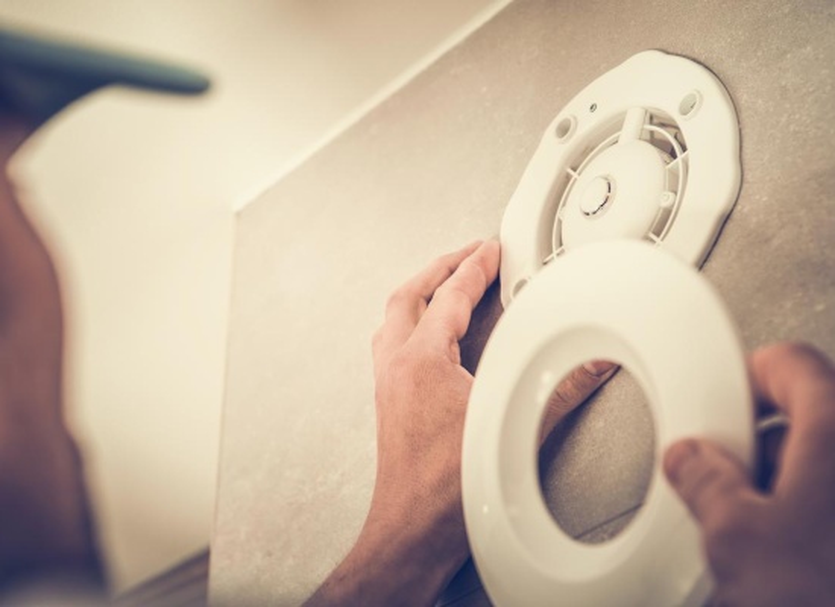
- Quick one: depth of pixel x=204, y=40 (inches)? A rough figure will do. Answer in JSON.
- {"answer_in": 27}
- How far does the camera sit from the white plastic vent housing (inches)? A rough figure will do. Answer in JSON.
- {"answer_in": 20}
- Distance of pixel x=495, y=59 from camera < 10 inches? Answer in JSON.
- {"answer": false}
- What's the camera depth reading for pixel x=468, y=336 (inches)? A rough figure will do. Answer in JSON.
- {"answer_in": 22}
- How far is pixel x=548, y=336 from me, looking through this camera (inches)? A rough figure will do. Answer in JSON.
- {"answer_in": 17}
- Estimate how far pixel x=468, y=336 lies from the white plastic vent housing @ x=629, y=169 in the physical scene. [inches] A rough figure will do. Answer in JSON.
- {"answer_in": 5}
